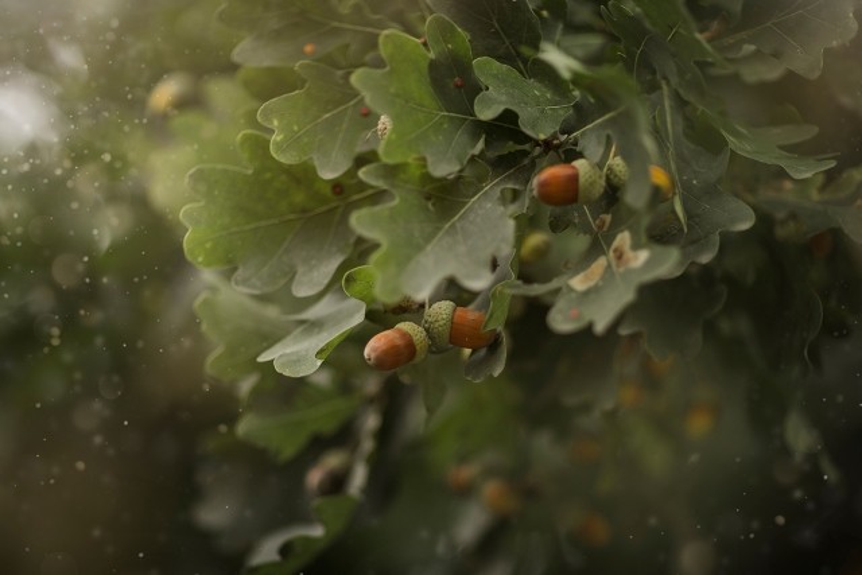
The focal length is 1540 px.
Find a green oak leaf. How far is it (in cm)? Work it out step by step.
Location: (272, 221)
Edges: (183, 210), (353, 234)
Size in the image = √((353 - 183)² + (234 - 210)²) = 172 px
Physical size ≈ 6.4 cm
Distance = focal length × physical size / size in the image = 1540 × 6.4 / 172 = 57.3 cm
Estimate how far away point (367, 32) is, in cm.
60.3
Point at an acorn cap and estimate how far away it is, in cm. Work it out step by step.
Location: (439, 323)
Edges: (435, 352), (442, 300)
Size in the image = √((442 - 435)² + (352 - 300)²) = 52 px
Physical size ≈ 1.8 cm
Distance = focal length × physical size / size in the image = 1540 × 1.8 / 52 = 53.3 cm
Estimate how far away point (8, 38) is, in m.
0.76
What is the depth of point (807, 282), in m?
0.62
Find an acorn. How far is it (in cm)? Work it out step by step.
Location: (455, 327)
Edges: (422, 319), (496, 337)
Size in the image = √((496 - 422)² + (337 - 319)²) = 76 px
Physical size ≈ 2.6 cm
Distance = focal length × physical size / size in the image = 1540 × 2.6 / 76 = 52.7 cm
